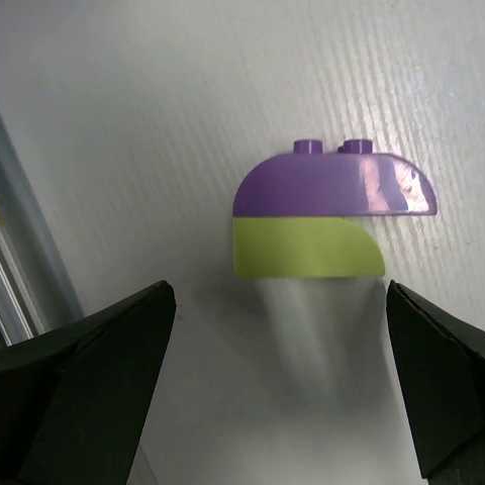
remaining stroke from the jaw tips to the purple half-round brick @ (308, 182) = 1.0 centimetres
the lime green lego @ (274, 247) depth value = 12.3 centimetres
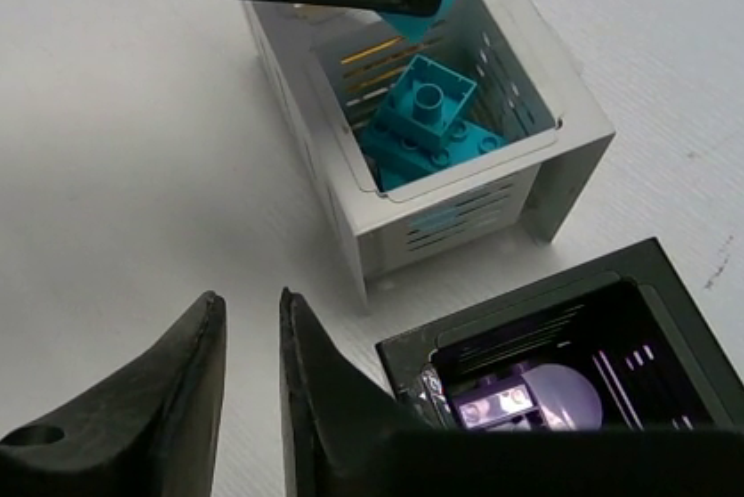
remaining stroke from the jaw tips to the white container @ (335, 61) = 17.3 centimetres
